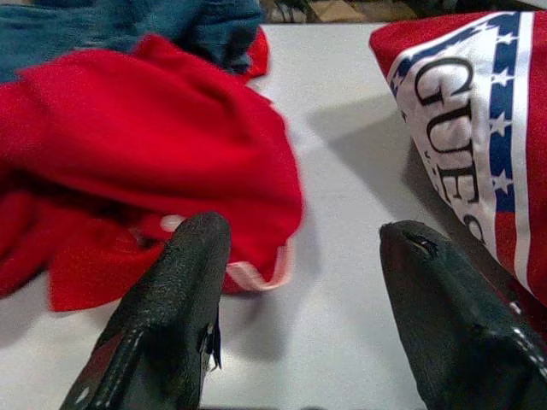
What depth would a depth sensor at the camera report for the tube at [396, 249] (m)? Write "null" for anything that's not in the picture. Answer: null
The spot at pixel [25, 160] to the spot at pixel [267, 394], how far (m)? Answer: 0.165
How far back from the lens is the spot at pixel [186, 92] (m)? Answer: 0.191
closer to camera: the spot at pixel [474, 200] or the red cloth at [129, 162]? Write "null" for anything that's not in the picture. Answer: red cloth at [129, 162]
